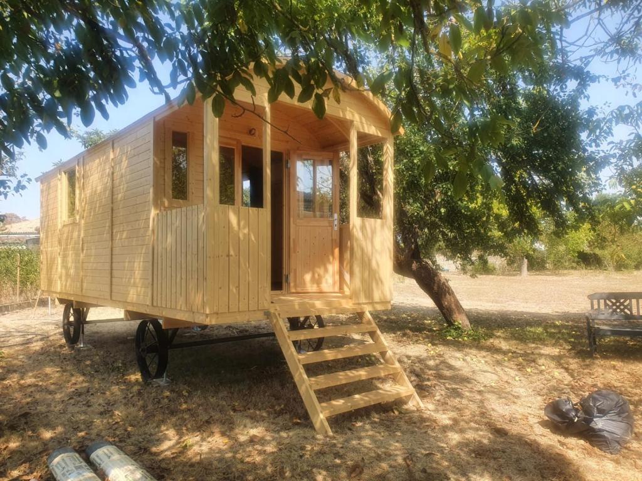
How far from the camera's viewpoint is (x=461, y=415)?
5266 millimetres

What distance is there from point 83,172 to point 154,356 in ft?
11.4

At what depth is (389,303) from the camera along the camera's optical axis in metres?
6.58

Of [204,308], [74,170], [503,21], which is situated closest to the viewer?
[503,21]

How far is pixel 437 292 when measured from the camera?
407 inches

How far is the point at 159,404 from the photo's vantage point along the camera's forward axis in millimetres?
5699

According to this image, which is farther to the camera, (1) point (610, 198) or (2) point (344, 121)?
(1) point (610, 198)

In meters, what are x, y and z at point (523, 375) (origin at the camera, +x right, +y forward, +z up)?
(2.96, 6.95, -1.97)

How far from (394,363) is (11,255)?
1381 cm

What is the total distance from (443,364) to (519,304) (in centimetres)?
915

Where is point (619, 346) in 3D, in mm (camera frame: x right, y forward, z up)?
(5231, 8367, -1865)

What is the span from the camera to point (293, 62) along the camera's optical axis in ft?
7.35

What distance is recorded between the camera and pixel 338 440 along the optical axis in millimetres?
4473

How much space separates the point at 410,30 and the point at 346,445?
11.4ft

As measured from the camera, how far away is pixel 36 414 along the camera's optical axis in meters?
5.31

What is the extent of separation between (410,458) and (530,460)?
1020mm

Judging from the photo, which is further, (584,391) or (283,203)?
(283,203)

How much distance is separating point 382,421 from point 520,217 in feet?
21.2

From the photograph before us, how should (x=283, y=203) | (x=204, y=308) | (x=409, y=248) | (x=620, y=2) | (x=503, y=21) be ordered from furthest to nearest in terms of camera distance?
(x=409, y=248) → (x=283, y=203) → (x=204, y=308) → (x=620, y=2) → (x=503, y=21)

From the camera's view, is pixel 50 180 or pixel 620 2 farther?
pixel 50 180

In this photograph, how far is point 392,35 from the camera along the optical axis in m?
2.62

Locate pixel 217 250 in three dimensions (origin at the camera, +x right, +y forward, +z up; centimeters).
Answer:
(-106, 489, -11)

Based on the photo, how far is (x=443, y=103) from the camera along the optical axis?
2949 millimetres
